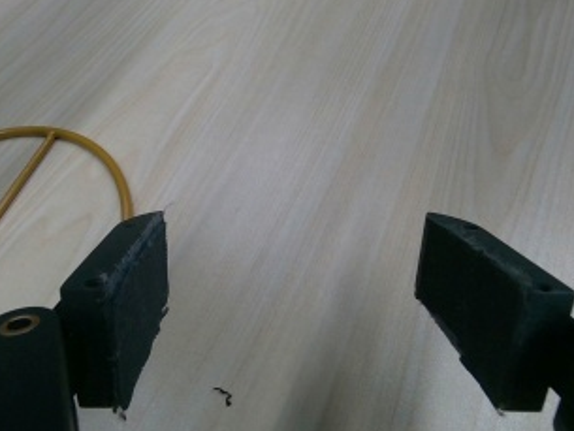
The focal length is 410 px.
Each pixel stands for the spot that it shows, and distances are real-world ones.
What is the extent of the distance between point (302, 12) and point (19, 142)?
187 millimetres

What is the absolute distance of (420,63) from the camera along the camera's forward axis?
0.750 feet

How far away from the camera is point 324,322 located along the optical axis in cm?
15.8

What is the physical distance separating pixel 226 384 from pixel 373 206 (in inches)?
3.79

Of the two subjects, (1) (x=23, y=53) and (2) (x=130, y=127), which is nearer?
(2) (x=130, y=127)

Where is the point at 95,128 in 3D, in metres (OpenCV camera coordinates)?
(-0.107, -0.048, 0.220)

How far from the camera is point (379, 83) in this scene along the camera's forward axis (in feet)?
0.729

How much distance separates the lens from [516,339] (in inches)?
2.91

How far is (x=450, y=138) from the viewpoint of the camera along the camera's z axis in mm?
200

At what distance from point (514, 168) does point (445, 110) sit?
0.044m

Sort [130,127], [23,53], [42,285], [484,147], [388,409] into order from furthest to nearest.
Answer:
[23,53] → [130,127] → [484,147] → [42,285] → [388,409]

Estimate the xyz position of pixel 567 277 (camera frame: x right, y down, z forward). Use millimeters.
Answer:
(106, 24, 162)

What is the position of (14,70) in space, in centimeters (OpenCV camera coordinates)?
(-17.8, -9.5, 25.3)

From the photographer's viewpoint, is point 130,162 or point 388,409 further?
point 130,162

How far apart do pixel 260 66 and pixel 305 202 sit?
0.320 feet

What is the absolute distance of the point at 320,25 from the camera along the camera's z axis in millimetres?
252

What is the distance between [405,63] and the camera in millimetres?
229

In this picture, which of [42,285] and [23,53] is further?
[23,53]

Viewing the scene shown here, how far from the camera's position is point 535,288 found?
0.071 m

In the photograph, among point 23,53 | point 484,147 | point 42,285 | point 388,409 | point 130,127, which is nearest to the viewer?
point 388,409

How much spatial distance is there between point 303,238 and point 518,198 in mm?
93

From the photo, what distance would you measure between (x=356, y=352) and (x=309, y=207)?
0.065 meters

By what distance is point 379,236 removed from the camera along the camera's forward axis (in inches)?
6.93
